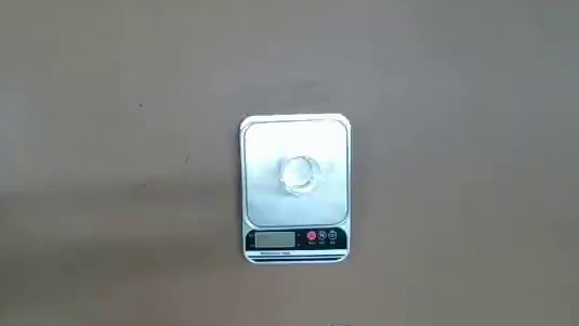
For a 5.9 centimetres opening, is the white electronic scale located at (278,209) narrow enough? Answer yes or no. no
Depth of the white electronic scale located at (278,209) from the viewer? A rough figure will do. It's 56 centimetres away.
